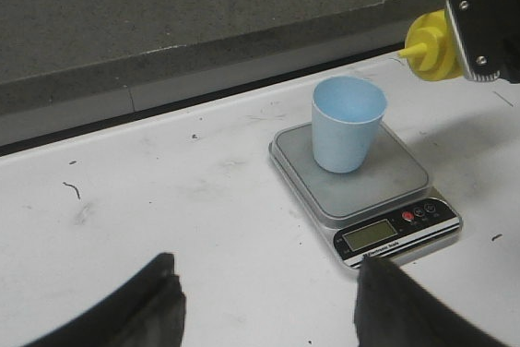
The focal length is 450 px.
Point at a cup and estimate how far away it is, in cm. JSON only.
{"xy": [348, 125], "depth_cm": 42.6}
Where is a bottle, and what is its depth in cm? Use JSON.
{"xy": [428, 51], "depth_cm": 40.1}
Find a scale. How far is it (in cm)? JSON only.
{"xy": [385, 180], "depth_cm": 48.9}
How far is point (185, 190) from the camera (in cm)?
51.9
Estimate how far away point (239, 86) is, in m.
0.649
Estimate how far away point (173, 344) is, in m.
0.111
